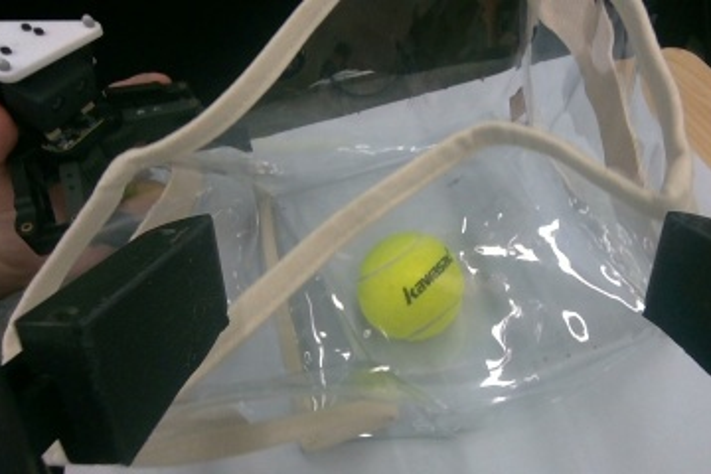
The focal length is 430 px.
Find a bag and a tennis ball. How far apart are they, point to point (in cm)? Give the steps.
Bag: at (534, 103), depth ≈ 34.8 cm
Tennis ball: at (411, 275), depth ≈ 24.2 cm
Difference in the image plane ≈ 16.5 cm
Depth difference = 34.8 − 24.2 = 10.6 cm
Straight-line distance = √(difference in the image plane² + depth difference²) = √(16.5² + 10.6²) = 19.6 cm
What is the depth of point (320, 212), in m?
0.357
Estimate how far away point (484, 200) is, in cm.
34.4
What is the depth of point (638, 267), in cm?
29.4
